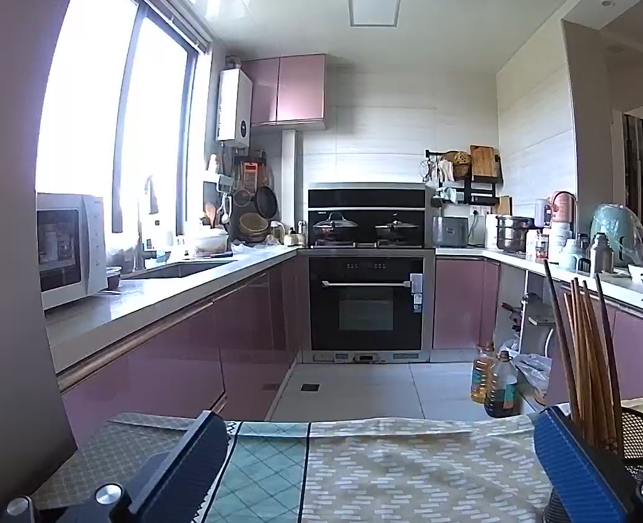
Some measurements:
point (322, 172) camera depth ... 299.5 cm.
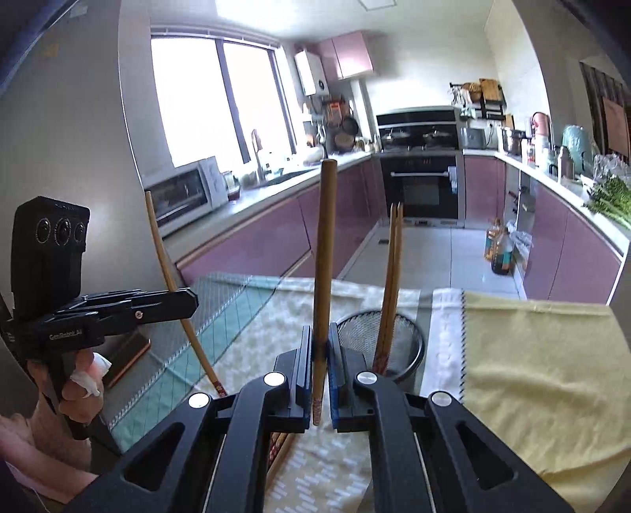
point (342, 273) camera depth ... 179.4 cm.
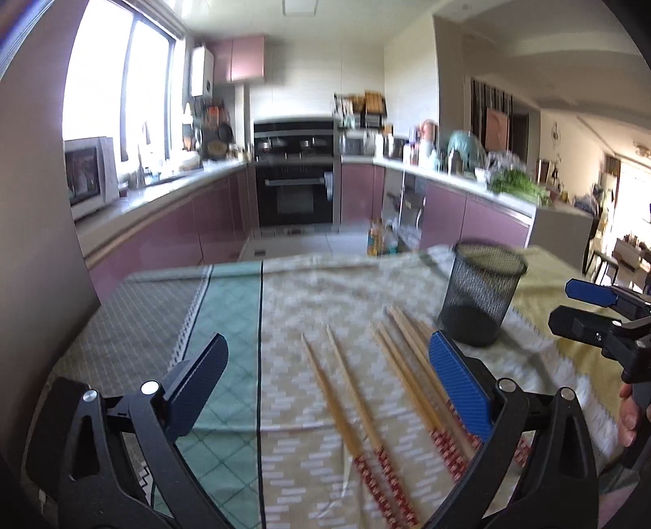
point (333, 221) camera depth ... 257.8 cm.
